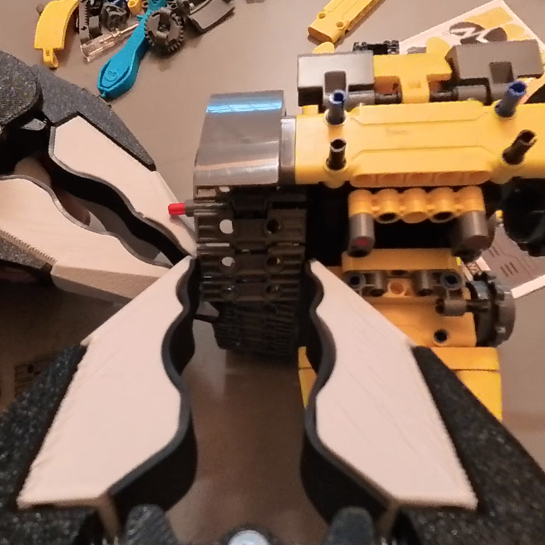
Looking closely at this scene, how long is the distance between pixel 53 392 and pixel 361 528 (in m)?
0.063

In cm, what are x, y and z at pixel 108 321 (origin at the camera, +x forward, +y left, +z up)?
(9.9, 4.2, -1.3)

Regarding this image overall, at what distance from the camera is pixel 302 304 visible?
146mm

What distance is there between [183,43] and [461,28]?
0.202 m

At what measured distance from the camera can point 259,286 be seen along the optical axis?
0.482ft

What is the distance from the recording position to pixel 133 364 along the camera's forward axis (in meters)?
0.085

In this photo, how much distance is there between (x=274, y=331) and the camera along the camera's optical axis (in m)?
0.170

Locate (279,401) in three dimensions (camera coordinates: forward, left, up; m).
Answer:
(0.212, -0.003, -0.071)

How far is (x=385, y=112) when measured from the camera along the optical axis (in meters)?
0.123

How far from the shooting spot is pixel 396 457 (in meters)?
0.067

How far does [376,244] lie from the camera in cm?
14.4

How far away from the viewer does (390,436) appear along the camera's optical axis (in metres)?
0.071

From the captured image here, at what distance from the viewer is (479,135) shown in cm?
11.9

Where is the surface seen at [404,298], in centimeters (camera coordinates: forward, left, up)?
(14.2, -4.6, -1.0)
